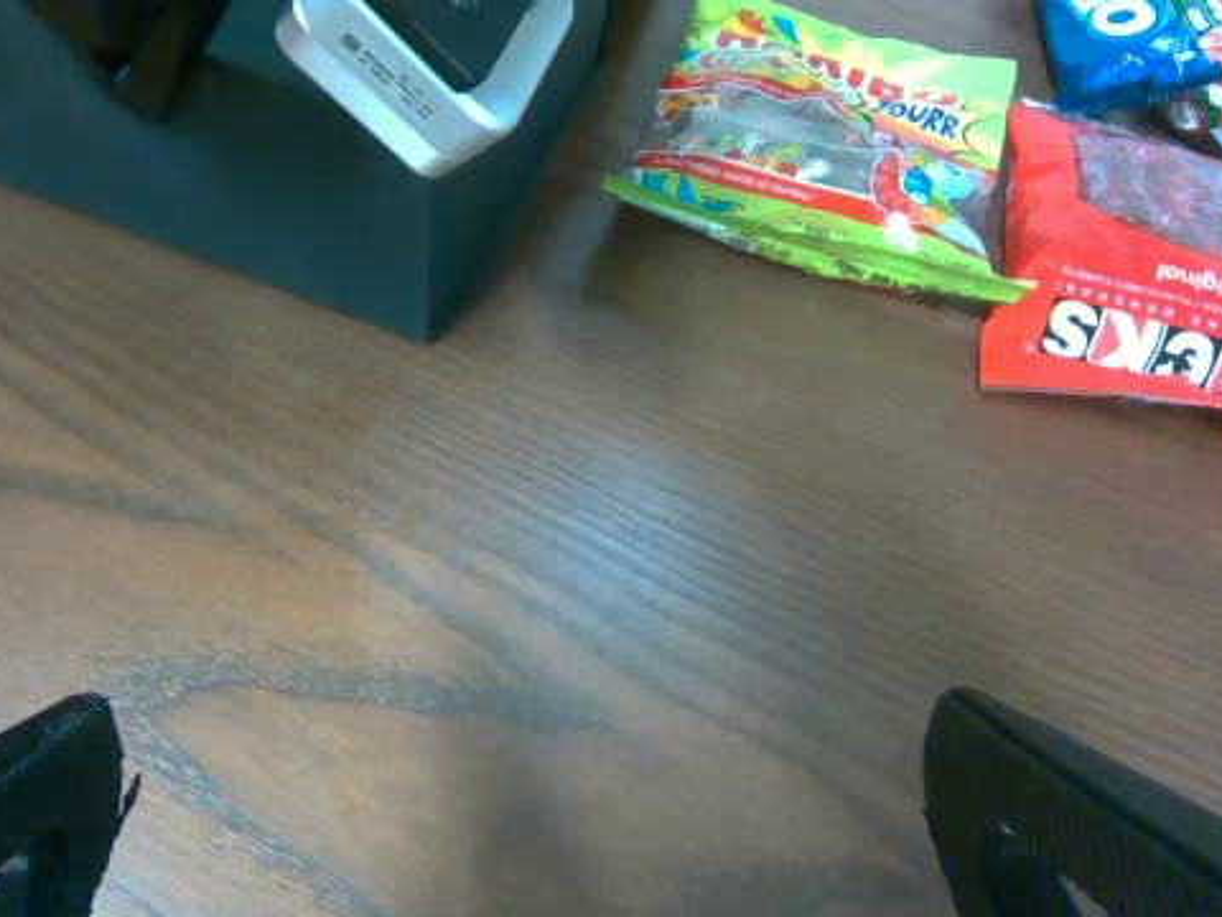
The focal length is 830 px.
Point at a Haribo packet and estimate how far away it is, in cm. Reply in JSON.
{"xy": [818, 154], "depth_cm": 29.2}
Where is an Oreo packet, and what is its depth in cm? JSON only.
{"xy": [1131, 62], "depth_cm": 34.9}
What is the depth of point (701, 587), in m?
0.222
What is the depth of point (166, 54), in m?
0.179
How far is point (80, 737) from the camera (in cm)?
8.8
